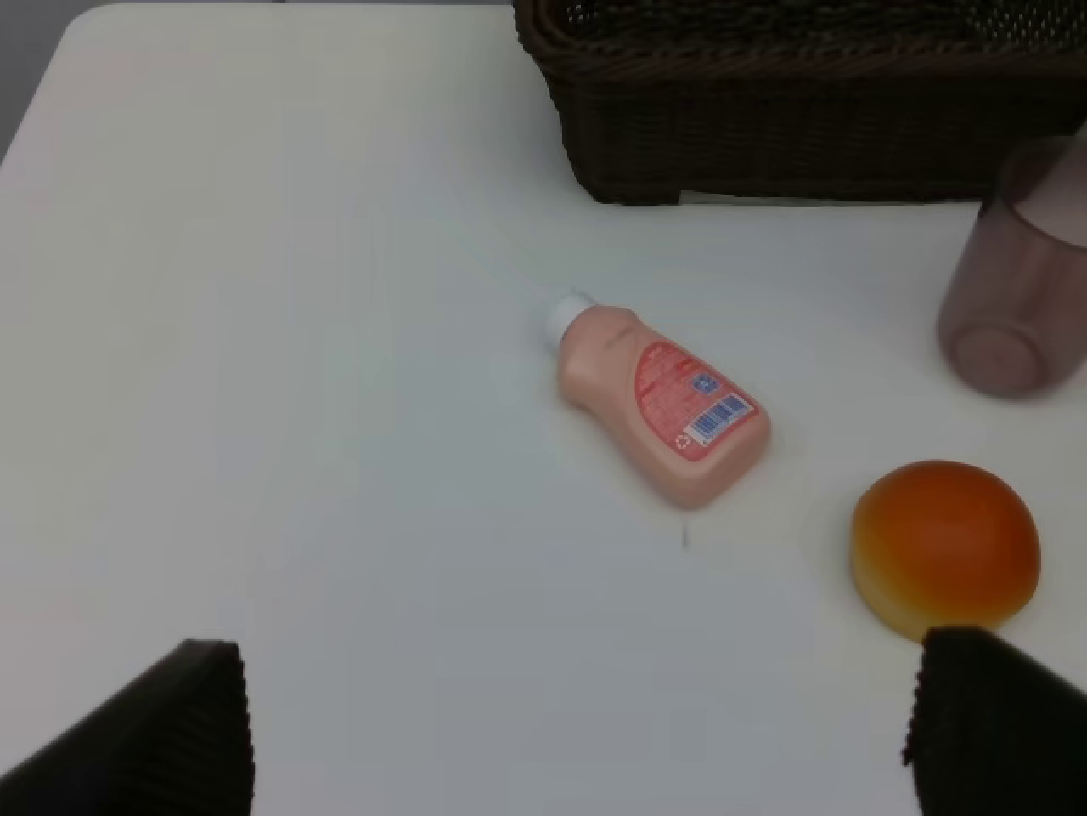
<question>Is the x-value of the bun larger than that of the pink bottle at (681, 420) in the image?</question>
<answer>Yes</answer>
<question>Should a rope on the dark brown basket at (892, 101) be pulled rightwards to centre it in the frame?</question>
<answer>No</answer>
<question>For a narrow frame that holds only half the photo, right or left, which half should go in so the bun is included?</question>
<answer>Right</answer>
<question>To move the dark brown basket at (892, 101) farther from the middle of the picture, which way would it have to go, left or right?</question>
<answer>Right</answer>
